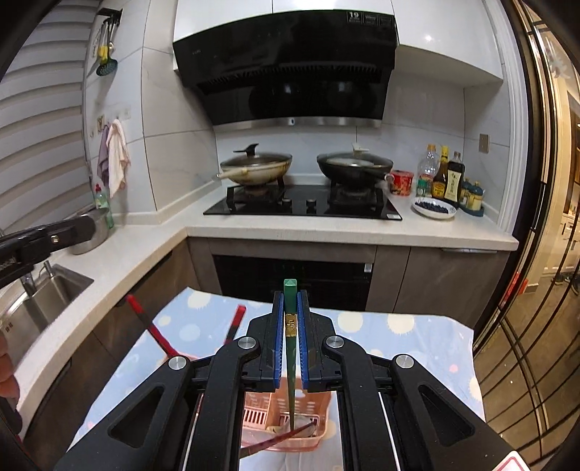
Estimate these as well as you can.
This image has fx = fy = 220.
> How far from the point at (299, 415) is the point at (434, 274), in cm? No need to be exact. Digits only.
70
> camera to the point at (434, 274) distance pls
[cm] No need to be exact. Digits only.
70
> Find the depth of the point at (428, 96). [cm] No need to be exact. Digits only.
85
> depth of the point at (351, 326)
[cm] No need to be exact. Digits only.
41
